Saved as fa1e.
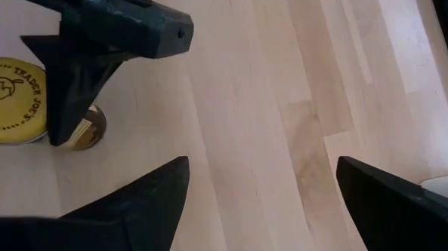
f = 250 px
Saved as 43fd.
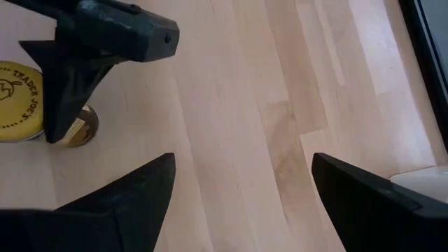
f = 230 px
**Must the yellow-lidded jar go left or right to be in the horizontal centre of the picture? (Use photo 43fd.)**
right

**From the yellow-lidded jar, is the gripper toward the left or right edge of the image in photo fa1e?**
right

